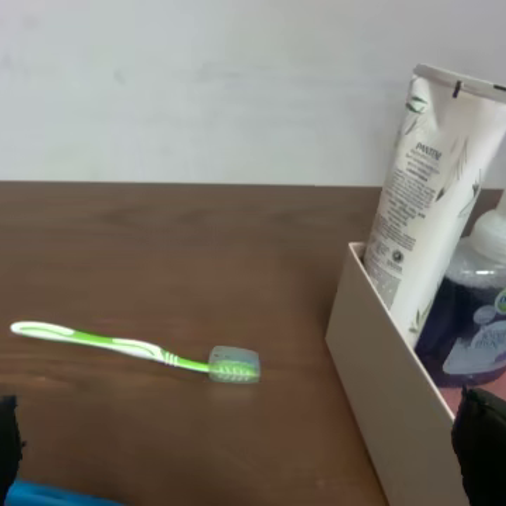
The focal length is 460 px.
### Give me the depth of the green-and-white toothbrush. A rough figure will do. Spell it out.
thirteen inches

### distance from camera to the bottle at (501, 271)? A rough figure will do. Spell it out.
eleven inches

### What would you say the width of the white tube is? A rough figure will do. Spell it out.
two inches

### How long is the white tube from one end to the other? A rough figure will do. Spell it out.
five inches

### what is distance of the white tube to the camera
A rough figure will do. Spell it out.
nine inches

